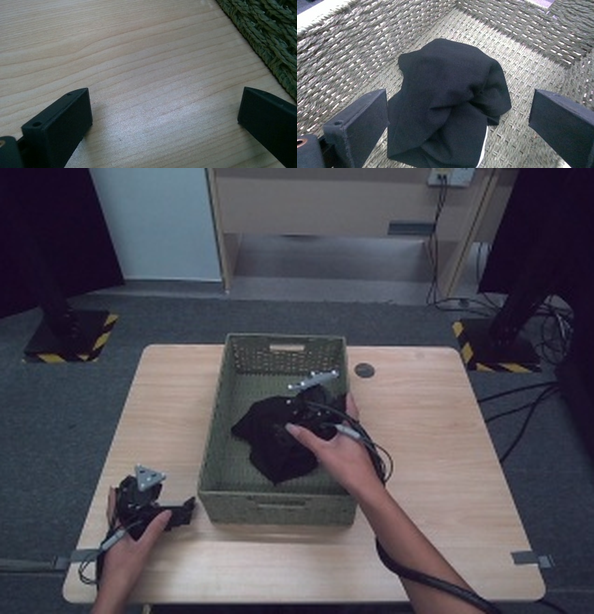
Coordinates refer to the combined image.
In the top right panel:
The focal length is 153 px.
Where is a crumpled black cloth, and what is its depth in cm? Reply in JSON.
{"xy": [447, 102], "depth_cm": 13.7}
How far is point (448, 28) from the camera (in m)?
0.297
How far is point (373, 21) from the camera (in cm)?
18.6
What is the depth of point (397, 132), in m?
0.170
